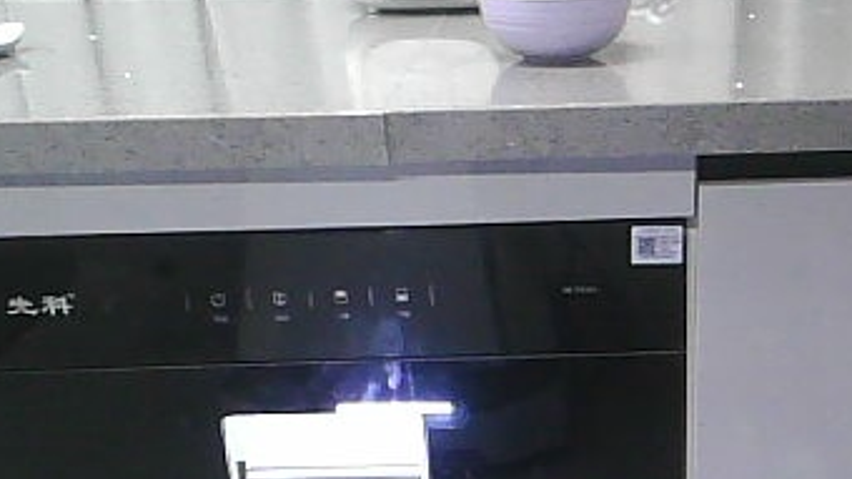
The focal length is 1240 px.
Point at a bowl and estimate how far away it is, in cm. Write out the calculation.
Location: (550, 18)
Edges: (484, 18), (625, 18)
Size in pixels = 625 - 484 = 141 px
Actual size ≈ 11.6 cm
Depth = focal length * actual size / size in pixels = 1240 * 11.6 / 141 = 102.0 cm
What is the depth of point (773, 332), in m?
0.993
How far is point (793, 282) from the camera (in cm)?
97.4
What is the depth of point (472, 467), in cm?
104.0
